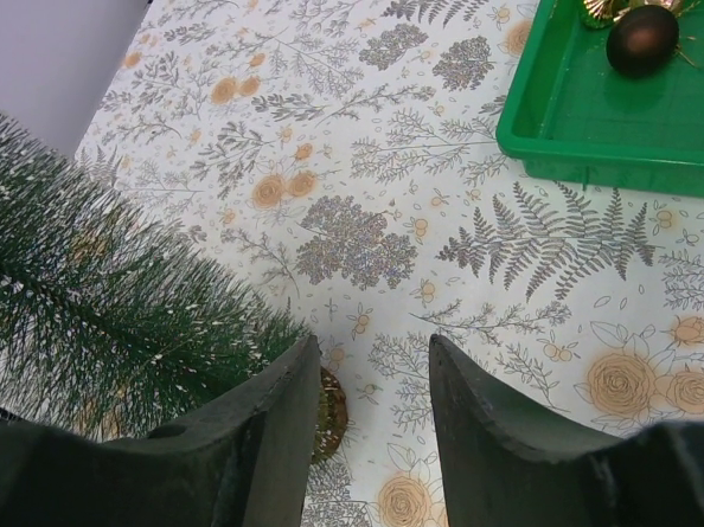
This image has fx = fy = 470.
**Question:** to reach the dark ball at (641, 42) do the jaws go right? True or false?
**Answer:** true

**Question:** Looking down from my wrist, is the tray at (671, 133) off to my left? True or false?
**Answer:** false

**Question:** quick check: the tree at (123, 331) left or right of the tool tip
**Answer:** left

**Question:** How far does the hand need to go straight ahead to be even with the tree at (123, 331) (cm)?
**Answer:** 4.8 centimetres

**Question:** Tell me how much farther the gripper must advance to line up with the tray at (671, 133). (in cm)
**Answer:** 22.7 centimetres

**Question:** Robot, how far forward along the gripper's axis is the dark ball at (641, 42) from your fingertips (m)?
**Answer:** 0.271 metres

